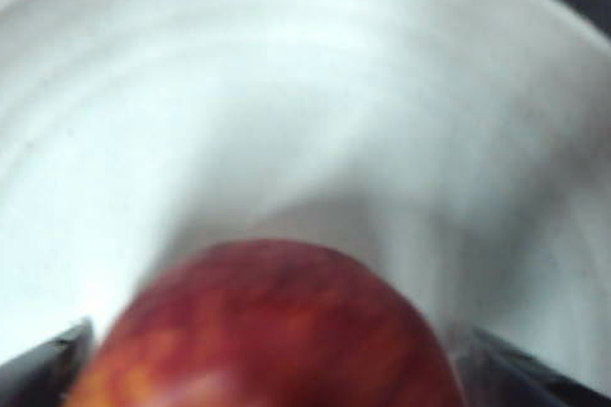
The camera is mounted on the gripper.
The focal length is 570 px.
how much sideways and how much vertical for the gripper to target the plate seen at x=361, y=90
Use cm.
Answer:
right: 1.9, then up: 5.5
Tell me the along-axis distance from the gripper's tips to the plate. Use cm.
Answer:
1.6
